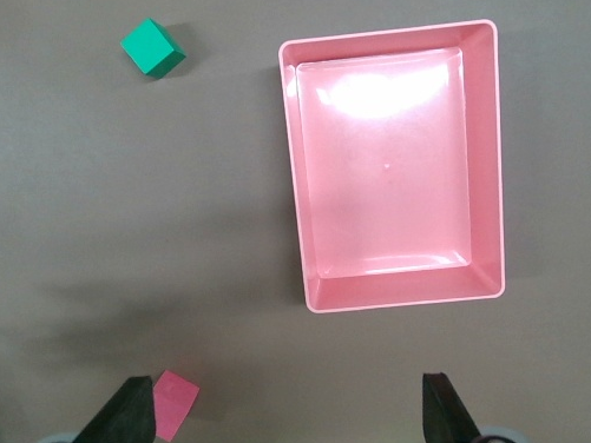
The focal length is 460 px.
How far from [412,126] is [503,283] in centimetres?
23.3

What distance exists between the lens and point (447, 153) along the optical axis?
0.607 m

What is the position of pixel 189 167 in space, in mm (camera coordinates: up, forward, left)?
(75, 643, 147)

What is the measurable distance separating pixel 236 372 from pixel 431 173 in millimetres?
413

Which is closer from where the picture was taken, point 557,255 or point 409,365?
point 557,255

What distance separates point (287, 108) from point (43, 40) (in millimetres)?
365

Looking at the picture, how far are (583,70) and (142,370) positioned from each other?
75.9 cm

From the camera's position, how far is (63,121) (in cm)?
64.5

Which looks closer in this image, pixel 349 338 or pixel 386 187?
pixel 386 187

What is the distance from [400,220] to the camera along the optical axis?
63.3 centimetres

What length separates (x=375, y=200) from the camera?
2.068 feet

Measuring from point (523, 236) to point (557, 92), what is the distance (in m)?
0.198

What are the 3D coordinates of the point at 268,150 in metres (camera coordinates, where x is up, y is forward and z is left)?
(0.098, 0.628, 0.037)

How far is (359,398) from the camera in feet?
2.272

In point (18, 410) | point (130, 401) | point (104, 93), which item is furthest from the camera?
point (18, 410)

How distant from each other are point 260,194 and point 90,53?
29.7 cm

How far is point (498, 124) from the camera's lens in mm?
503

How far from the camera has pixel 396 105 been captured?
60.1cm

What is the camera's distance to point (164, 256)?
26.48 inches

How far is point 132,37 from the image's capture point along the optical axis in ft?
1.861

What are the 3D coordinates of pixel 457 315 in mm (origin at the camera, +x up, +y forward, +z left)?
(-136, 653, -235)

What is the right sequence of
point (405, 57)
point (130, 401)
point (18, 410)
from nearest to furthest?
point (130, 401)
point (405, 57)
point (18, 410)
